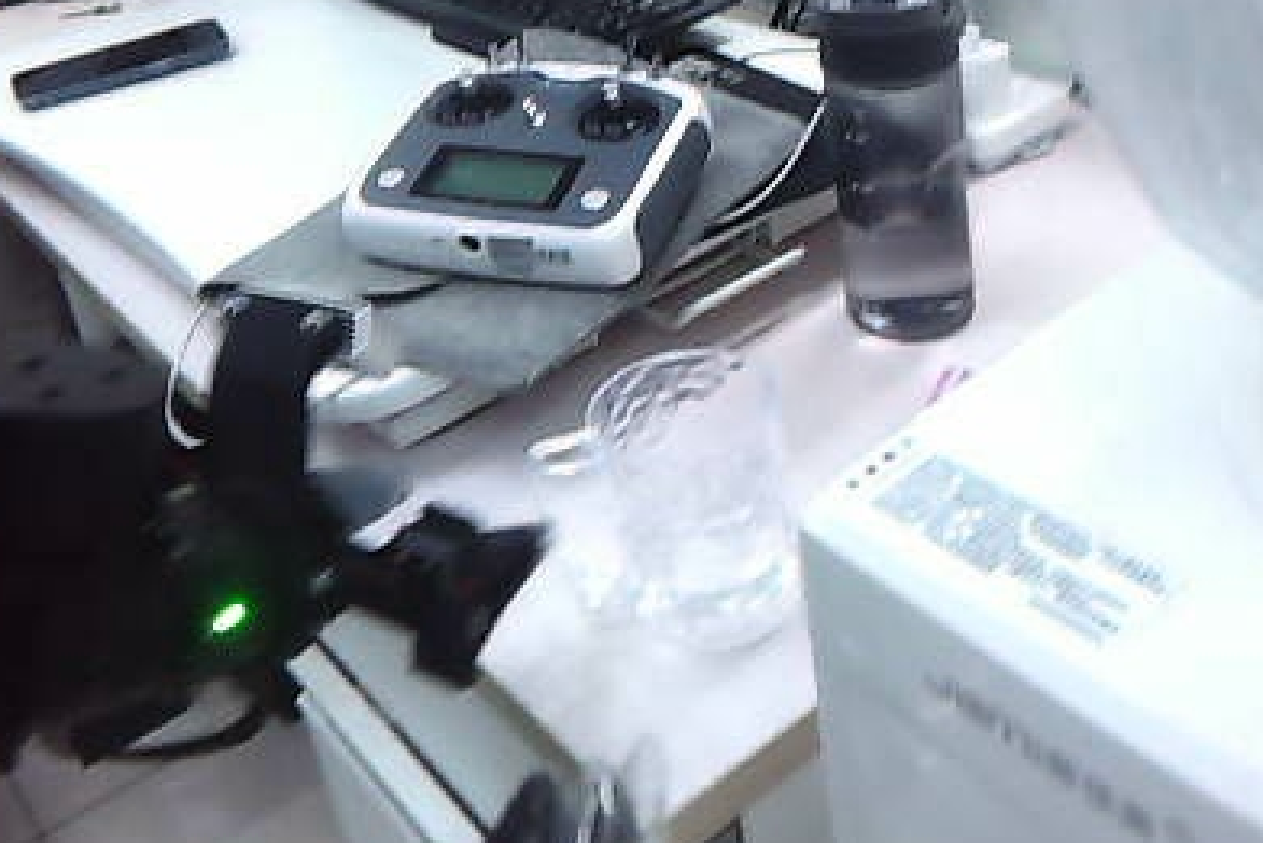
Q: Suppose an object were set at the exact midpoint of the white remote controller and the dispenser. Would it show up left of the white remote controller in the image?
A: no
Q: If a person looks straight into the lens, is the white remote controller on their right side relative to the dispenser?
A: yes
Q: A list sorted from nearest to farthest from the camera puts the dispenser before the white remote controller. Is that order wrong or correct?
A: correct
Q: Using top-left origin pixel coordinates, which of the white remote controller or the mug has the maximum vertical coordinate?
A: the mug
